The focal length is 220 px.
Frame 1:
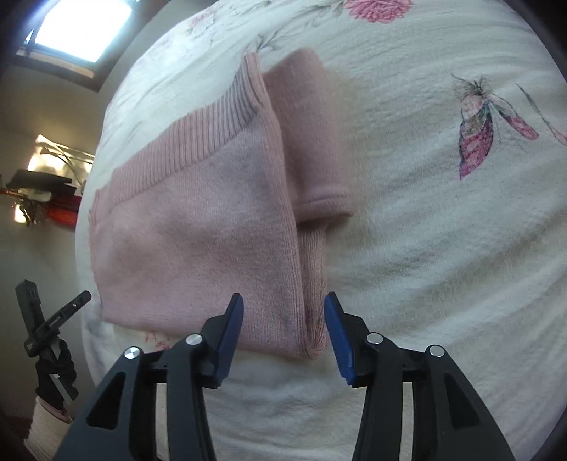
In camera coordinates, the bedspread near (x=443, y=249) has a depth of 4.0 inches.
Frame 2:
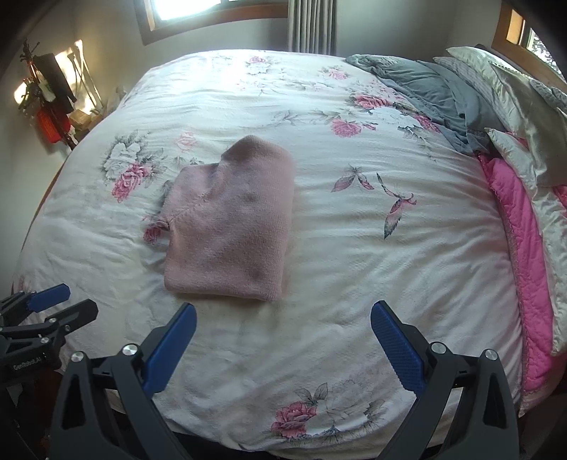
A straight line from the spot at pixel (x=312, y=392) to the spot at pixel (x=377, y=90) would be 36.5 inches long.
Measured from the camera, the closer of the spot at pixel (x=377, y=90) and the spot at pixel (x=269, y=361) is the spot at pixel (x=269, y=361).
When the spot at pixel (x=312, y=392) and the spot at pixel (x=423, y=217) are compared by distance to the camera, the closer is the spot at pixel (x=312, y=392).
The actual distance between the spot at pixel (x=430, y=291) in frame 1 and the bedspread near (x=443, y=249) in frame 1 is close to 1.0 inches.
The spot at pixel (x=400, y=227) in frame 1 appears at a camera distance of 4.6 inches.
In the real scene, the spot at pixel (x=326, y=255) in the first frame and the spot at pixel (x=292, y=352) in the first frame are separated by 2.9 inches, point to point.
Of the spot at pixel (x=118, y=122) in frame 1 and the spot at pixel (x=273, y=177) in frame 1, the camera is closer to the spot at pixel (x=273, y=177) in frame 1.
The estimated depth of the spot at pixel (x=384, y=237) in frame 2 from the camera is 14.4 inches.
